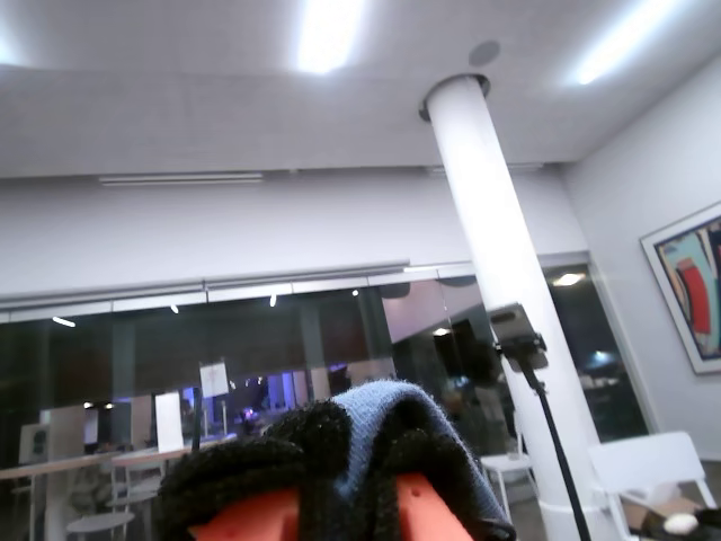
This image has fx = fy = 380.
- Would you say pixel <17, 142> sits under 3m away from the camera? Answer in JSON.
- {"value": true}
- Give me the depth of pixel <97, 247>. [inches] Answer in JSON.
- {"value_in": 110.2}
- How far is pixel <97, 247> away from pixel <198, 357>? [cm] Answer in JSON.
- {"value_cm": 117.8}
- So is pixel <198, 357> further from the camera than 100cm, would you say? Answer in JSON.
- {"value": true}
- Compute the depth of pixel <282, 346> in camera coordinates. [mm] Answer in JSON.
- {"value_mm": 3495}
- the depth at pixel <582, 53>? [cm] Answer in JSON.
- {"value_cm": 246.0}
